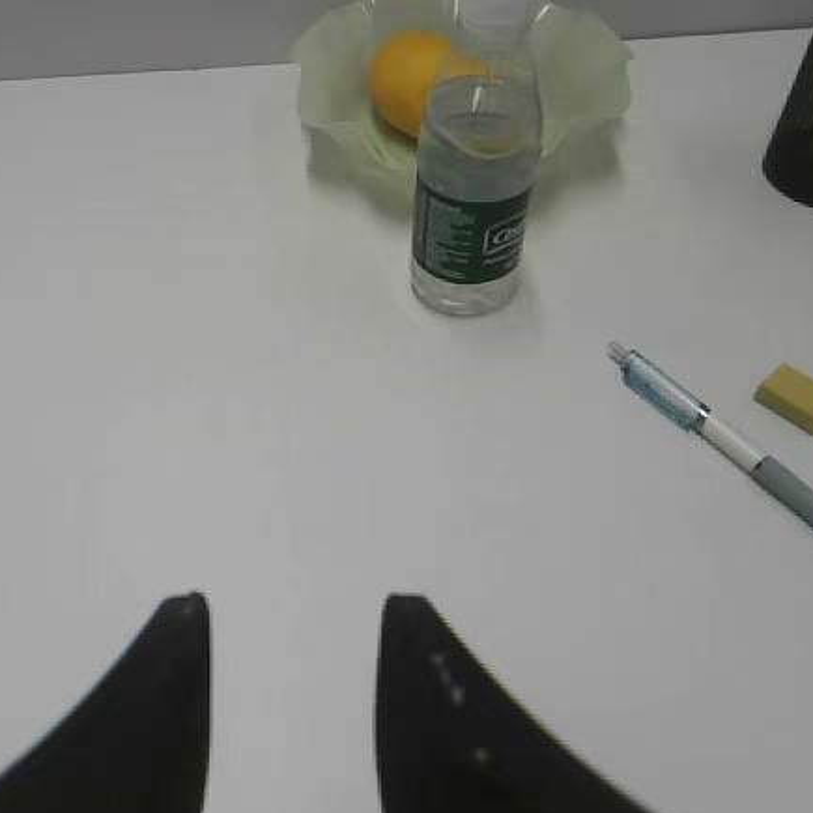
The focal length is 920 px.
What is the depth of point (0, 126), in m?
0.655
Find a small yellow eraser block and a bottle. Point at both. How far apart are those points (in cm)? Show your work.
Small yellow eraser block: at (791, 393), depth ≈ 44.3 cm
Bottle: at (481, 135), depth ≈ 42.7 cm
Gap across the image ≈ 19.2 cm
Depth gap = 44.3 − 42.7 = 1.6 cm
Distance = √(gap across the image² + depth gap²) = √(19.2² + 1.6²) = 19.3 cm
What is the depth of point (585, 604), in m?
0.386
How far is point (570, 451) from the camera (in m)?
0.439
